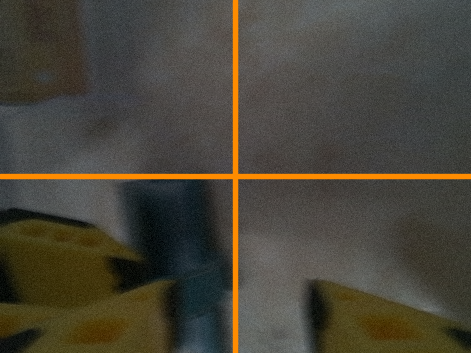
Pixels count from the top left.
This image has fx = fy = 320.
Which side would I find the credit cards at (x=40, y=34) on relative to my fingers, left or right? left
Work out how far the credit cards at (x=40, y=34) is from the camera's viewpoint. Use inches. about 8.7 inches
